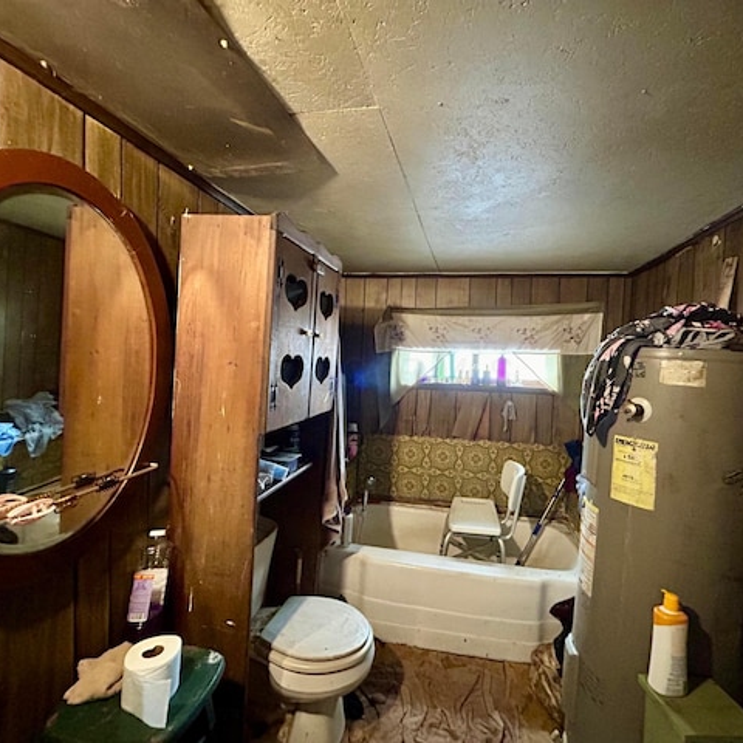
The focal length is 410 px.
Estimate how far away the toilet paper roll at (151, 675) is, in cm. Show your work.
Opposite edges: (158, 635), (150, 727)
Actual size ≈ 20.3 cm
Size in pixels = √((158 − 150)² + (727 − 635)²) = 92 px
Depth = focal length × actual size / size in pixels = 410 × 20.3 / 92 = 90.5 cm
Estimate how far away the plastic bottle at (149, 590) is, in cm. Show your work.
Opposite edges: (159, 527), (141, 638)
Actual size ≈ 31.3 cm
Size in pixels = √((159 − 141)² + (638 − 527)²) = 112 px
Depth = focal length × actual size / size in pixels = 410 × 31.3 / 112 = 114.6 cm
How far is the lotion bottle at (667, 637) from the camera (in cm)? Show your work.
Opposite edges: (667, 590), (666, 697)
Actual size ≈ 27.1 cm
Size in pixels = √((667 − 666)² + (697 − 590)²) = 107 px
Depth = focal length × actual size / size in pixels = 410 × 27.1 / 107 = 103.8 cm
